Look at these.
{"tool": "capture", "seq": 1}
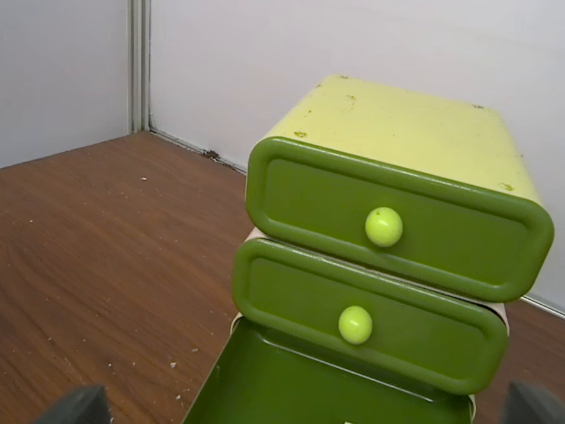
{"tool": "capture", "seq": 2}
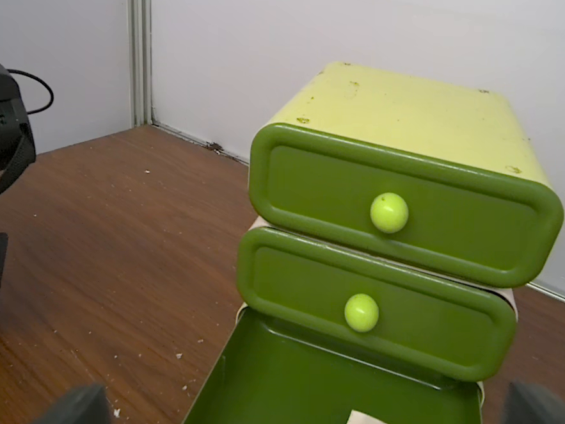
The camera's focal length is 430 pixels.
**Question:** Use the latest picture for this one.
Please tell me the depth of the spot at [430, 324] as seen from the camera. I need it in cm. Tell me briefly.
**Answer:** Somewhere near 30.5 centimeters.

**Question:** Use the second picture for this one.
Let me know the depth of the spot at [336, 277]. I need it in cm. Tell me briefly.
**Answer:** Close to 31.0 centimeters.

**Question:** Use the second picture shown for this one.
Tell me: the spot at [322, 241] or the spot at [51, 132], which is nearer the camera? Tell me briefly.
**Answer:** Looks like the spot at [322, 241].

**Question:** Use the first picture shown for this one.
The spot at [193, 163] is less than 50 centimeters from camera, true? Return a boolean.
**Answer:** false

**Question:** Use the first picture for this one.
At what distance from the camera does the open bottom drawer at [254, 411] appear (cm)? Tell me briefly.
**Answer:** Close to 38.3 centimeters.

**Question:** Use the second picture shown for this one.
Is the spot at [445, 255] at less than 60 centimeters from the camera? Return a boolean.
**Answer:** true

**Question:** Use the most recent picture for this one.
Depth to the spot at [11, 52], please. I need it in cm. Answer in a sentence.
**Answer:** It's about 65.8 centimeters away.

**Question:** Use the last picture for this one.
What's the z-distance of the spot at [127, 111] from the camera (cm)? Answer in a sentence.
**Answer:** I'd estimate 88.1 centimeters.

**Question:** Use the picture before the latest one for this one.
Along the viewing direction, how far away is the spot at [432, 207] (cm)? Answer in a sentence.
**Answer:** The depth is 27.5 centimeters.

